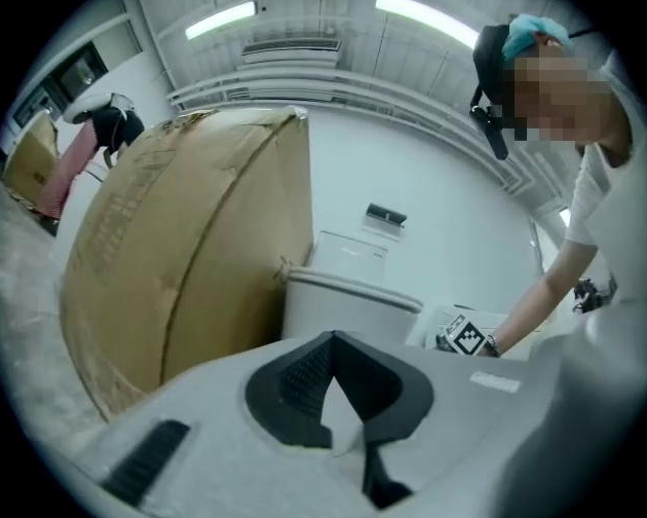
Q: Please report the distance between the lens and the spot at pixel (415, 280). Use m. A rough figure will do. Number only.
A: 1.00
Q: How far does the spot at pixel (216, 195) lie from the point of view of this shot? Use m. A rough figure will do. Number only.
A: 0.14
Q: Looking at this photo, what's the depth of the spot at pixel (327, 177)? Use m. A rough figure will do. Number only.
A: 1.21
Q: In this picture, how far from the camera is the spot at pixel (343, 165)? Use m. A rough figure will do. Number only.
A: 1.26
Q: When you look at this photo, can you tell me which of the two, the spot at pixel (360, 180) or the spot at pixel (291, 151), is positioned farther away from the camera that took it?
A: spot at pixel (360, 180)
Q: In three-dimensional space, how far apart are the spot at pixel (360, 180) and the spot at pixel (216, 195)? Use m. A rough figure will do. Number only.
A: 1.30
